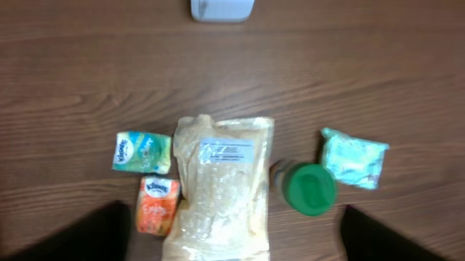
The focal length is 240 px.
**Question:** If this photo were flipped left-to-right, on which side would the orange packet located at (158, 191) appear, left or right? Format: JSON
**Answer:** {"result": "right"}

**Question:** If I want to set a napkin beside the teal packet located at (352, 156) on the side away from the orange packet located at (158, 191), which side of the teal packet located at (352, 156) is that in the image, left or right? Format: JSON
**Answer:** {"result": "right"}

